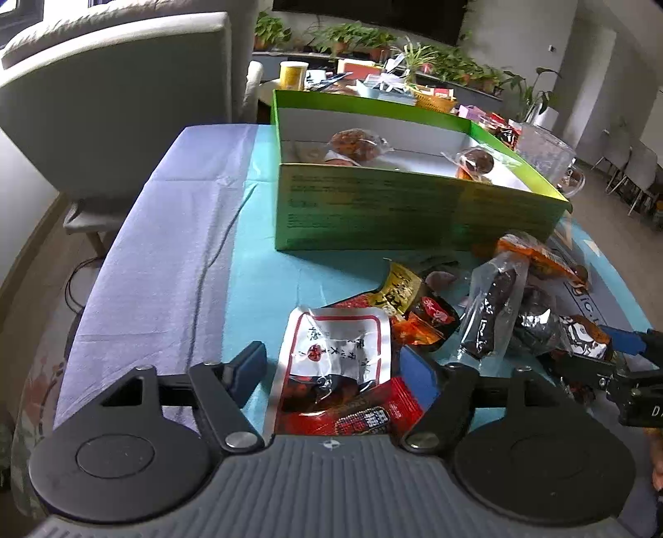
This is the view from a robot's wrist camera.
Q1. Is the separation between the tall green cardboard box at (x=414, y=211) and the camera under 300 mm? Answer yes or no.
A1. yes

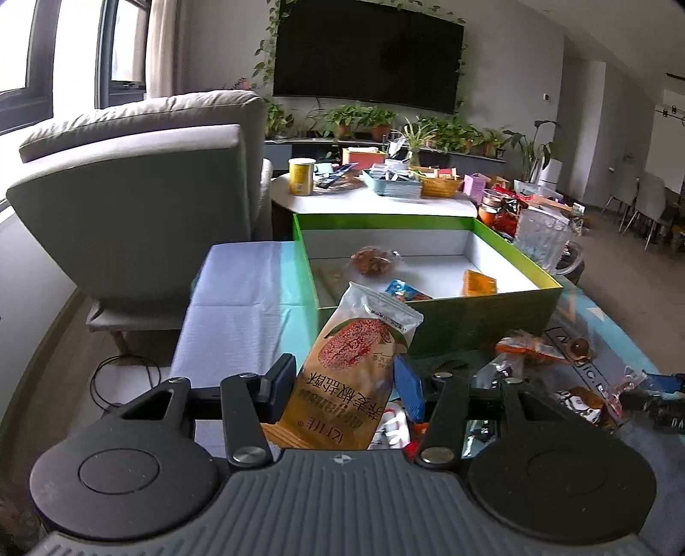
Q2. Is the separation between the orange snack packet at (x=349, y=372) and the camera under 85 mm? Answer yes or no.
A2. no

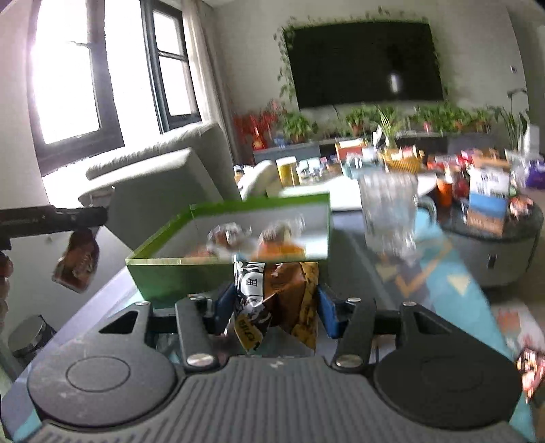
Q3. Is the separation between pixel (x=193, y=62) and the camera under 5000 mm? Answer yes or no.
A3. yes

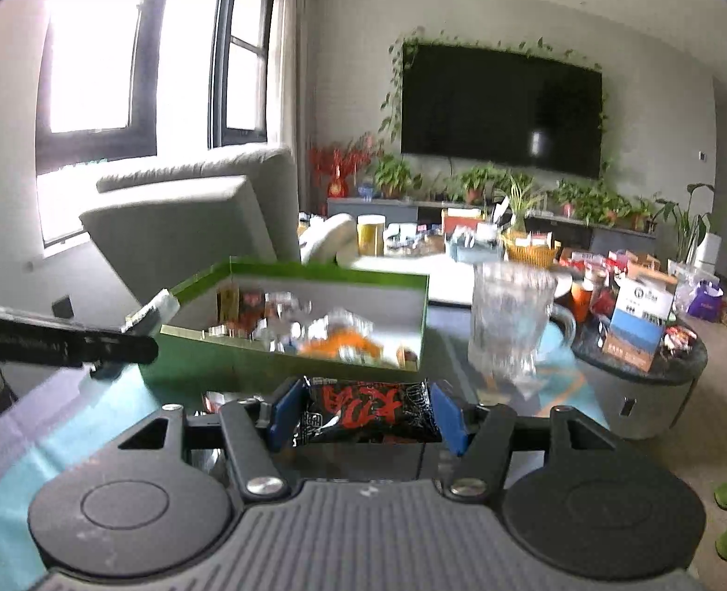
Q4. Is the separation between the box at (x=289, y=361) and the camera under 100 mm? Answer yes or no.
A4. no

